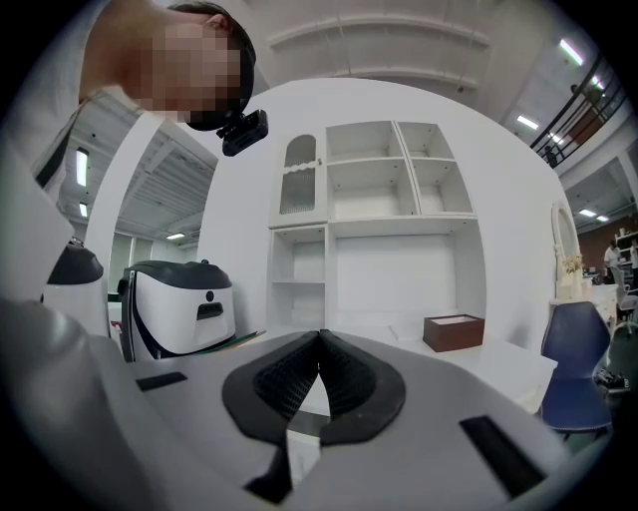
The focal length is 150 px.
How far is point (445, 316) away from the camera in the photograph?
472 millimetres

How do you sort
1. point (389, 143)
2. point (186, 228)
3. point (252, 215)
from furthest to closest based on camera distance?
1. point (186, 228)
2. point (252, 215)
3. point (389, 143)

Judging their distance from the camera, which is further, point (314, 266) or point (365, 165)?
point (314, 266)

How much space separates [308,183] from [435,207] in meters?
0.735

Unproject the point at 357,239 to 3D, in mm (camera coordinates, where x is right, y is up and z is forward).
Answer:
(209, 97, 831)

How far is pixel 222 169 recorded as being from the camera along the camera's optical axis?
128.0 cm

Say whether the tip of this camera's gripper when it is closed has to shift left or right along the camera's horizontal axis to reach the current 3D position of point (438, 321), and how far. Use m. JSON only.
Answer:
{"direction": "right", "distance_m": 0.428}

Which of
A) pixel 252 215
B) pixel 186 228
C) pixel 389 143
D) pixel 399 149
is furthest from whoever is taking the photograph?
pixel 186 228

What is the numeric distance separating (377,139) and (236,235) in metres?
1.183

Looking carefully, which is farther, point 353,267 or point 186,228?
point 186,228

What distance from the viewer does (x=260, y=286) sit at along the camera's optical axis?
0.932 meters

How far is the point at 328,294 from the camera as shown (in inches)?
23.11

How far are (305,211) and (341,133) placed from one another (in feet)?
1.914

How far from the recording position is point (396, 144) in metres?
0.656

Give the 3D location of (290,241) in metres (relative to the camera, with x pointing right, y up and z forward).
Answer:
(-0.171, 0.088, 0.854)

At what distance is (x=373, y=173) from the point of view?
0.721 meters

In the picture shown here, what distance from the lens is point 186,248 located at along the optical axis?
4725 mm

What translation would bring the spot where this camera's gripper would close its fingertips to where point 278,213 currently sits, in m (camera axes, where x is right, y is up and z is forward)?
(-0.192, 0.259, 0.584)

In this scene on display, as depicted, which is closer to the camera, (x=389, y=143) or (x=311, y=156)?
(x=311, y=156)

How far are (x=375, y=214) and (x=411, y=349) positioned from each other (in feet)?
2.288

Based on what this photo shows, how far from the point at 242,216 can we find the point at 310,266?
684 millimetres

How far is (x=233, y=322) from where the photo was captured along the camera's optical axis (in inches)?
30.31

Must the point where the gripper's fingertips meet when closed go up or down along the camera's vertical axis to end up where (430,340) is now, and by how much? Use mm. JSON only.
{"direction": "down", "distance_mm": 245}

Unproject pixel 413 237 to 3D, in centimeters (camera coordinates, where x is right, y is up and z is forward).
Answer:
(51.4, 10.7, 75.4)

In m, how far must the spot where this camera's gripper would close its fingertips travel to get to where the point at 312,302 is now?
0.763

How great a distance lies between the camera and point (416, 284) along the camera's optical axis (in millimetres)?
715

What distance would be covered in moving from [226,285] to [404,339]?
0.907 m
